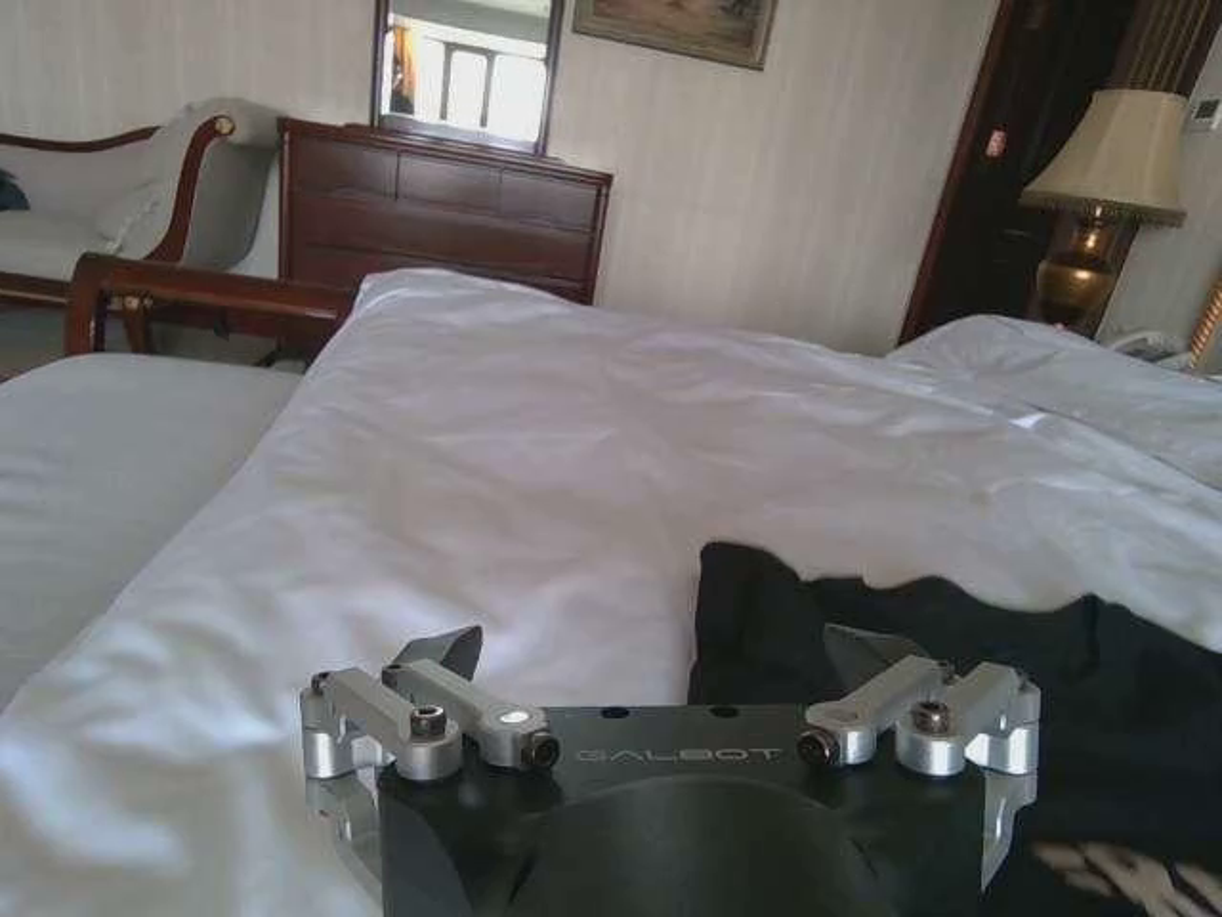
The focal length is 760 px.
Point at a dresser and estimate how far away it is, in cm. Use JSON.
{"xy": [375, 201], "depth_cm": 266.5}
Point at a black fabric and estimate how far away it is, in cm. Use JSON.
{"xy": [1127, 816], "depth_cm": 35.0}
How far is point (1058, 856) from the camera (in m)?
0.315
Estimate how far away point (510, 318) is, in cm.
114.4
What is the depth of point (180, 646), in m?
0.336
